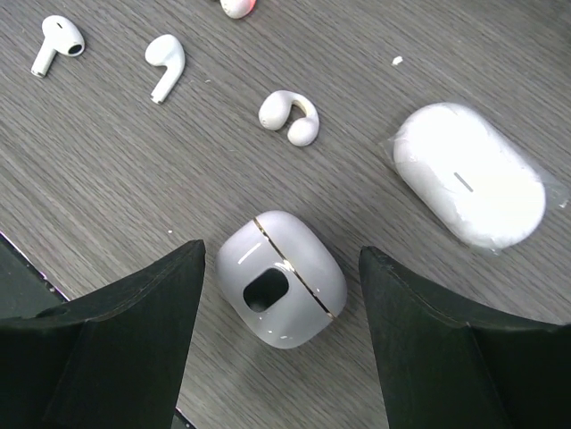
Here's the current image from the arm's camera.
How much is the width of the charging case at column 455, row 160?

~3.9 centimetres

How long is the charging case at column 455, row 160 physically?

~6.5 centimetres

